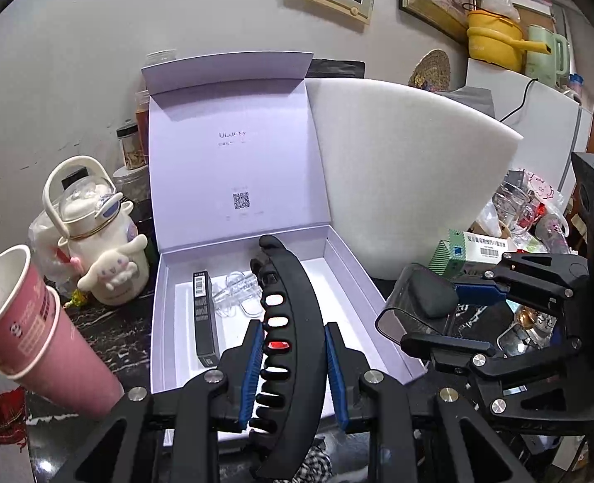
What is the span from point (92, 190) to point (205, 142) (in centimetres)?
15.1

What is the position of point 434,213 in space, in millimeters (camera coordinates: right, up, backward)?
(168, 37, -278)

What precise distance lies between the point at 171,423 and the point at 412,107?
0.303 meters

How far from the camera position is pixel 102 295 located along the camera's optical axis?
0.794ft

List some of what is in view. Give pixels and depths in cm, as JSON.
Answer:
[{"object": "long black curved hair clip", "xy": [292, 354], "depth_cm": 10.2}, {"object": "white character kettle", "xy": [101, 247], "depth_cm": 21.8}, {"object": "open lilac box", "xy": [375, 296], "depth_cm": 24.9}, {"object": "large white foam block", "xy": [408, 164], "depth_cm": 25.7}]

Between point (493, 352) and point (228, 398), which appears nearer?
point (228, 398)

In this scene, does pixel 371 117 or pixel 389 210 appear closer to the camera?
pixel 371 117

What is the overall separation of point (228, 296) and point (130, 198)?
283 mm

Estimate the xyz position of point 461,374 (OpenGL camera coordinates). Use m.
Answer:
(0.086, -0.066, -0.097)

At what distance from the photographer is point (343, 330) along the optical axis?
270mm

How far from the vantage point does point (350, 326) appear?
0.896 ft

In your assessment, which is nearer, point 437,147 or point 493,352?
point 493,352

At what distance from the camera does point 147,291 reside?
0.302 meters

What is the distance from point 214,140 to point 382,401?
0.319 m

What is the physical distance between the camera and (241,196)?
30.4 cm

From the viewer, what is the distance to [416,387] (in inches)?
8.42

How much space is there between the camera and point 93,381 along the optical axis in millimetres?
136

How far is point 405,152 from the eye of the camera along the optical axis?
25.2cm
